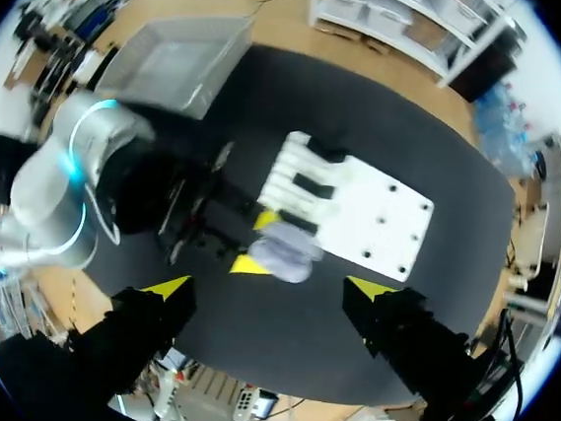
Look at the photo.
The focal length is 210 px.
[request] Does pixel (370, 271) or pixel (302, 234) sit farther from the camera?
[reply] Pixel (370, 271).
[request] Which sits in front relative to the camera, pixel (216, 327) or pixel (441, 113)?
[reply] Pixel (216, 327).
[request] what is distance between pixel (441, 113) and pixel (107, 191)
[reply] 175.4 centimeters.
